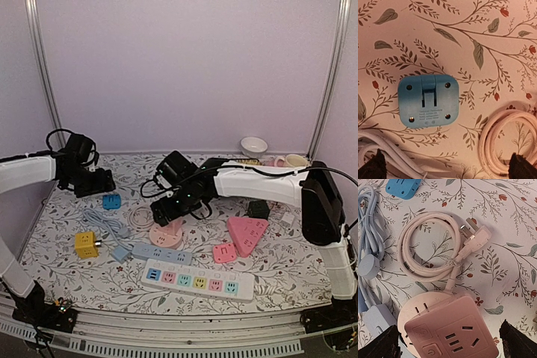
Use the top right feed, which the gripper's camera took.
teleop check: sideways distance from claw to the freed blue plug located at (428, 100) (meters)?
Left 0.020 m.

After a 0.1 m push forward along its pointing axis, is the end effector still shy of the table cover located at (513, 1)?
Yes.

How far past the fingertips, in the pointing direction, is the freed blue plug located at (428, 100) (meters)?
0.086 m.

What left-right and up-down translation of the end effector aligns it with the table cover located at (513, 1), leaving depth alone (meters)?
Right 0.110 m, then up 0.096 m.

